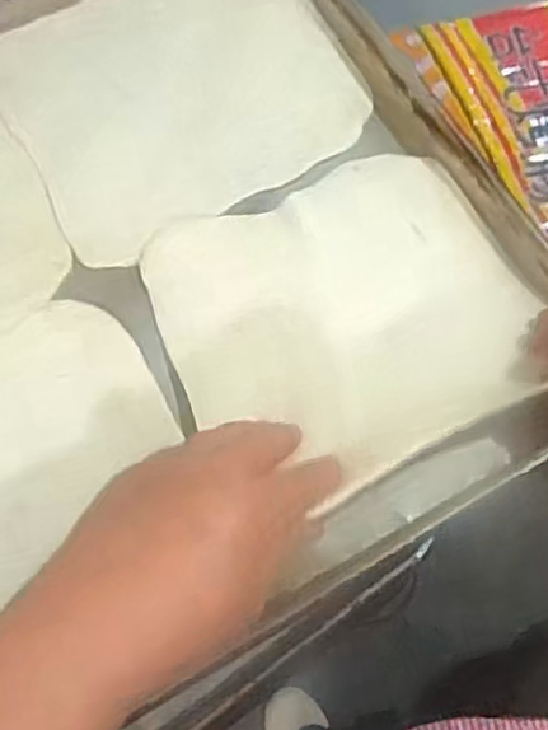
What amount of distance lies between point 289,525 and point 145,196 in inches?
8.97

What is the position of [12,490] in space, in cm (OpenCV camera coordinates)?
(-13.0, 6.4, 38.1)

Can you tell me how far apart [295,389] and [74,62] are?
248 millimetres

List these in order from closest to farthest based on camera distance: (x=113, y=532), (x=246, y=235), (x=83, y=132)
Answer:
1. (x=113, y=532)
2. (x=246, y=235)
3. (x=83, y=132)

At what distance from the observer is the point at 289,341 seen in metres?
0.397

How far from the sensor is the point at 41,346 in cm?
40.8

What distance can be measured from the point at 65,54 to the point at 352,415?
0.934 ft

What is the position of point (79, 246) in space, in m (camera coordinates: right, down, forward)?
(-0.105, -0.062, 0.433)

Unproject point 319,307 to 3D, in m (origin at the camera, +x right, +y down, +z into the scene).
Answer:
(0.025, -0.029, 0.403)

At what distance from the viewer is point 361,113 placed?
1.481 ft

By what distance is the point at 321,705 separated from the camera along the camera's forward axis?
3.993 ft

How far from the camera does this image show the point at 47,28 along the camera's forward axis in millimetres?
490

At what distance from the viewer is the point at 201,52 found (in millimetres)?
482

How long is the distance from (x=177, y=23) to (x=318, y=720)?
3.550 ft

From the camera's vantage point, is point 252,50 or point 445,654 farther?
point 445,654

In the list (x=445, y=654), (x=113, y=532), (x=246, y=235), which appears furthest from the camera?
(x=445, y=654)

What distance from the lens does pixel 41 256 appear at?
1.418ft

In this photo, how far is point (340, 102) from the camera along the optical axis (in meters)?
0.457

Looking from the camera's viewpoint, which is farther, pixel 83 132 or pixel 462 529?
pixel 462 529

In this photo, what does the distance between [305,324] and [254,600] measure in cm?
16.3

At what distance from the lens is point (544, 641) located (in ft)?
4.004

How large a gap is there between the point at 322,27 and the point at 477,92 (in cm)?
21.4
